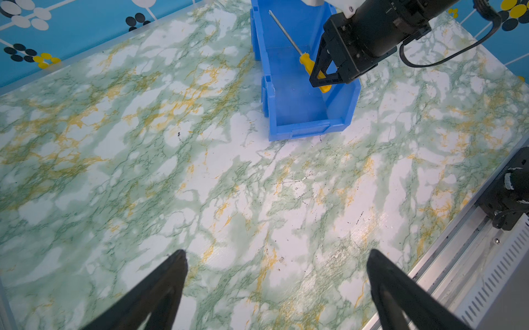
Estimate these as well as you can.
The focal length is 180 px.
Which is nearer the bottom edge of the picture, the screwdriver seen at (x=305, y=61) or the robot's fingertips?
The robot's fingertips are closer to the bottom edge than the screwdriver seen at (x=305, y=61).
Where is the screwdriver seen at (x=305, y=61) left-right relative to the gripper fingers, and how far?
It's 5.4 centimeters right.
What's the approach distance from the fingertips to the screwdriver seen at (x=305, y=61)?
Close to 26.4 centimeters.
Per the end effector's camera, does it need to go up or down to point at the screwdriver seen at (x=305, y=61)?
Direction: up.
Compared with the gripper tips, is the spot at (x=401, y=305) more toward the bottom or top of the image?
The spot at (x=401, y=305) is closer to the bottom edge than the gripper tips.
